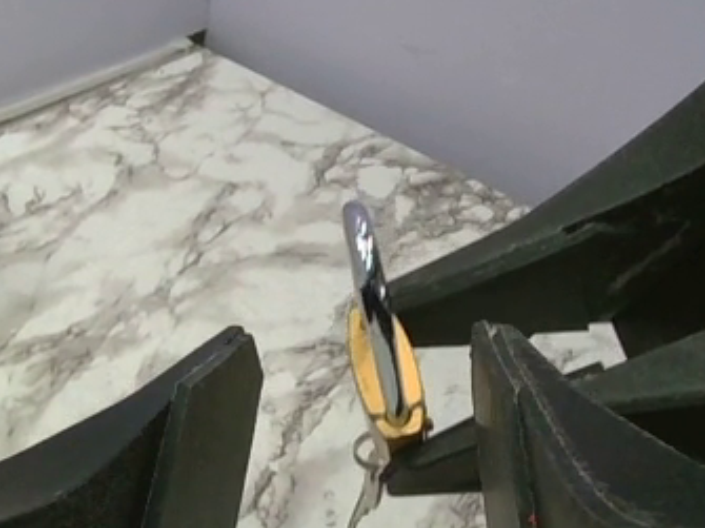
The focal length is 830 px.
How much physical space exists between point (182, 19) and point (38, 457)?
88.0cm

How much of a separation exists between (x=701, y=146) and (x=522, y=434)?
0.10 meters

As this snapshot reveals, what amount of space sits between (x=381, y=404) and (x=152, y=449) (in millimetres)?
76

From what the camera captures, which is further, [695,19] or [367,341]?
[695,19]

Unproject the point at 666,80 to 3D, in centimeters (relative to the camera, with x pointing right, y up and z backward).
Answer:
(26.3, 15.3, -67.0)

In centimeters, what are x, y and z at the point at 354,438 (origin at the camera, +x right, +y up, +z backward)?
(0.2, -10.9, -52.1)

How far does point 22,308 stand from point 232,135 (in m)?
0.28

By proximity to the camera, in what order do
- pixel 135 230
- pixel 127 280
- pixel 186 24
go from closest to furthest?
pixel 127 280 < pixel 135 230 < pixel 186 24

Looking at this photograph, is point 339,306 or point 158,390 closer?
point 158,390

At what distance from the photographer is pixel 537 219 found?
17.6 centimetres

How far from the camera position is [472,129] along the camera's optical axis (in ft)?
2.63

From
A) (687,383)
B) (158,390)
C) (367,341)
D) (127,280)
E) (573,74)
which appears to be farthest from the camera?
(573,74)

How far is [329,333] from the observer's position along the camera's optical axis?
1.932 ft

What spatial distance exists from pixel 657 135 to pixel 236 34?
81.2 cm

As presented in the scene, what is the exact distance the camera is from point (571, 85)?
0.72 metres

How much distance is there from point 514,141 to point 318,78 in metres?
0.23

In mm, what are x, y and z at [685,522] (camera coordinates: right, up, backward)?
(25, -20, -61)

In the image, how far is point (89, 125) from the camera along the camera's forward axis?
74.7 centimetres

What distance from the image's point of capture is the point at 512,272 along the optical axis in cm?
17.5

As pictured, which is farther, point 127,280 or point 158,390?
point 127,280

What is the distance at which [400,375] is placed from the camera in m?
0.16

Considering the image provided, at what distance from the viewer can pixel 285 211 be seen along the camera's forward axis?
2.266ft

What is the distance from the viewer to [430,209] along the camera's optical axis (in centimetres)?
72.5
